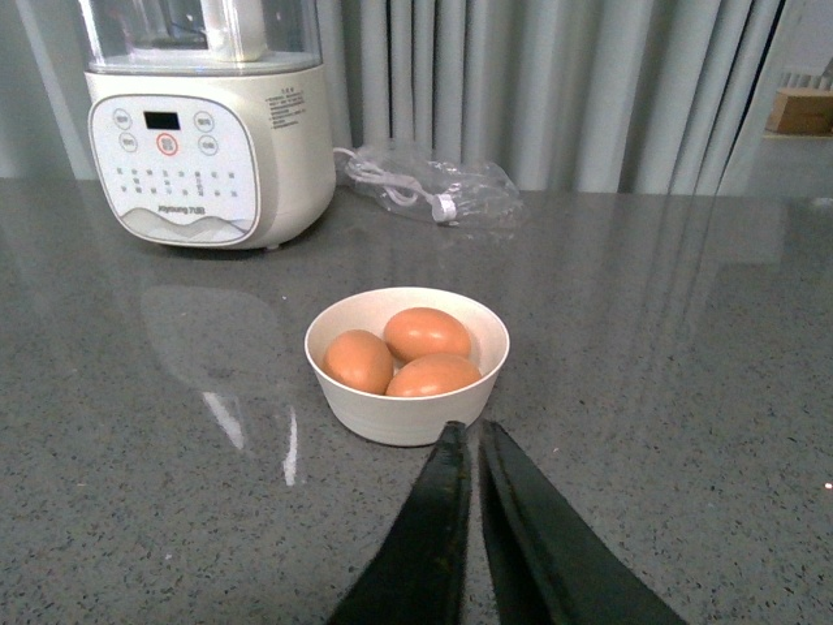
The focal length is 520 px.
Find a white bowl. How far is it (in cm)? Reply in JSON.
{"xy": [404, 422], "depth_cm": 26.6}
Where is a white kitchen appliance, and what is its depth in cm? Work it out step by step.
Pixel: (210, 117)
Endpoints: (90, 129), (326, 112)
Size in pixels = √((326 − 90)² + (129 − 112)²) = 237 px
True size ≈ 20.9 cm
Depth = focal length × true size / size in pixels = 520 × 20.9 / 237 = 45.9 cm
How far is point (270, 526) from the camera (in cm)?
24.3
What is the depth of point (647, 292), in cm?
45.2
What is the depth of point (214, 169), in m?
0.440
